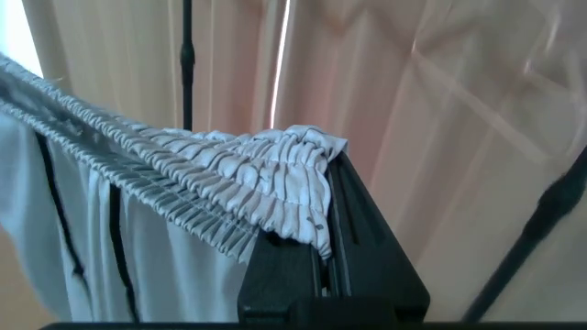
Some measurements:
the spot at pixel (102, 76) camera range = 44.9 inches
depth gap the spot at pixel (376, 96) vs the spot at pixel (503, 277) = 8.9 inches
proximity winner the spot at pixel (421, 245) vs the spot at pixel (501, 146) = the spot at pixel (501, 146)
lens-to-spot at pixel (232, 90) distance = 34.6 inches
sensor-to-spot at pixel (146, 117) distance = 43.8 inches
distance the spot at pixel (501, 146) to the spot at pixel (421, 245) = 12.3 inches
